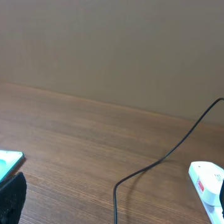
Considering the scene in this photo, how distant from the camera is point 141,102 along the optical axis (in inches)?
25.26

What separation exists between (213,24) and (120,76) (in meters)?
0.29

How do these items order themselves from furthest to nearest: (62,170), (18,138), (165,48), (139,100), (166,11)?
(139,100)
(165,48)
(166,11)
(18,138)
(62,170)

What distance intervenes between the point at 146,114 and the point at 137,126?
0.08 m

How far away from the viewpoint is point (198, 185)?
314mm

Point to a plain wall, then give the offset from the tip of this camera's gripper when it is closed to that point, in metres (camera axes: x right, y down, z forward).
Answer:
[126, 44], offset (0.036, -0.233, 0.492)

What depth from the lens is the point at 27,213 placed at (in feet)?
0.95

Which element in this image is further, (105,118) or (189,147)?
(105,118)

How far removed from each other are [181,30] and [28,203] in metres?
0.51

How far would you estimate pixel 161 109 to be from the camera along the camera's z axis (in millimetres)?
626

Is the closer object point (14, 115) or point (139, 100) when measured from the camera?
point (14, 115)

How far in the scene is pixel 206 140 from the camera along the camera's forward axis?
1.632 ft

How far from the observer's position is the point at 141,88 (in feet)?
2.04

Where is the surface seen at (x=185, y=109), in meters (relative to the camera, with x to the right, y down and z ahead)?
(0.224, -0.007, 0.599)

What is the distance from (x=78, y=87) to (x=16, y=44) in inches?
10.73

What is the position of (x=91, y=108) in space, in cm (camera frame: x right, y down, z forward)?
(-6.1, -1.3, 62.9)

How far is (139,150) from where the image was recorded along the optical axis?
441 millimetres

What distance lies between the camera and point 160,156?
1.404ft
